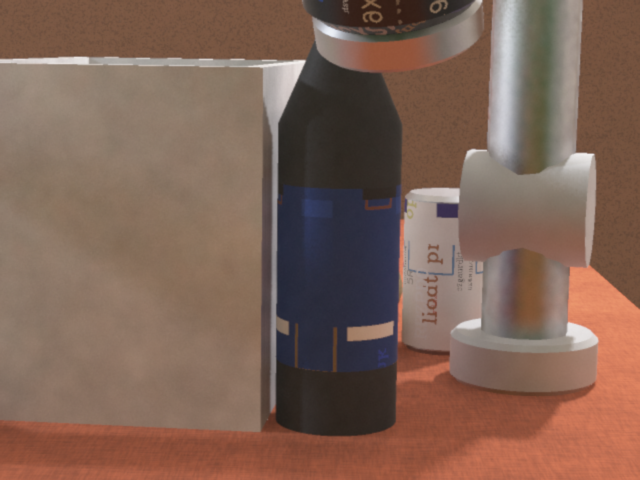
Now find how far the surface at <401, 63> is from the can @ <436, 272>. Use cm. 53.3
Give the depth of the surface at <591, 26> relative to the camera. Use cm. 327.6
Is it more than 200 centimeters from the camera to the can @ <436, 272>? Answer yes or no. No.
